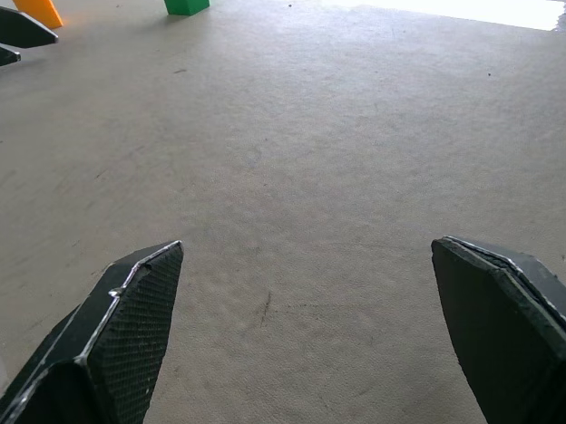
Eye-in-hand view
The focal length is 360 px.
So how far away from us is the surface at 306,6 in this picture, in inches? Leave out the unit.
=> 12.0
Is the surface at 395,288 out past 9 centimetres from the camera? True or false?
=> True.
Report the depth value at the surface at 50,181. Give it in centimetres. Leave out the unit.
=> 17.6
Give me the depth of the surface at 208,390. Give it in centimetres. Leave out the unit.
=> 9.8
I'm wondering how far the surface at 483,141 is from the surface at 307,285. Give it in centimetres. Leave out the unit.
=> 10.4
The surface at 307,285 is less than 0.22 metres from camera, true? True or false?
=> True.
